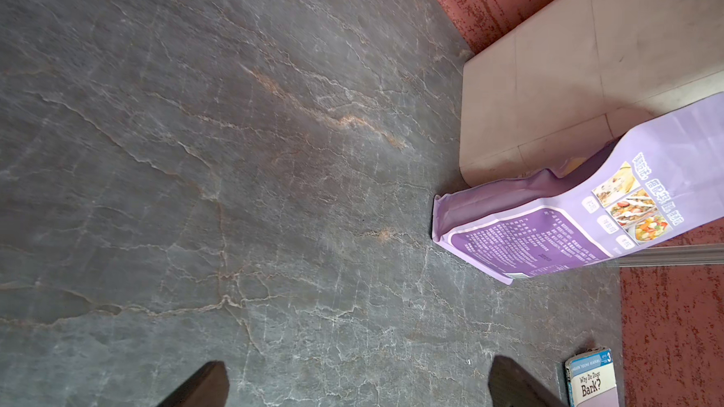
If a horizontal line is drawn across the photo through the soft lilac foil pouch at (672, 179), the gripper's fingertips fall below it.
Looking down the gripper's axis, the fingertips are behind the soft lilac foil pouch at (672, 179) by 14 cm.
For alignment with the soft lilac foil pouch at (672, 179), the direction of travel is right.
